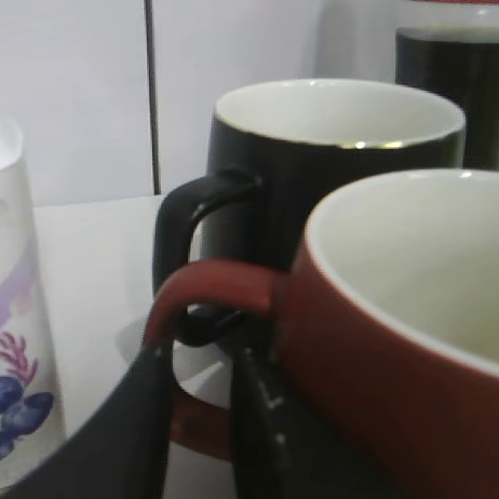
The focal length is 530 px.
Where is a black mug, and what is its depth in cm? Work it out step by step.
Pixel: (290, 140)
Edges: (168, 194), (463, 146)
Apparent size = √((463 − 168)² + (194 − 146)²) = 299 px
True size ≈ 9.0 cm
Distance = focal length × true size ÷ apparent size = 530 × 9.0 ÷ 299 = 16.0 cm
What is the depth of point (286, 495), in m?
0.065
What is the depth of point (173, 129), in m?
0.319
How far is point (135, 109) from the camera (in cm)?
30.7
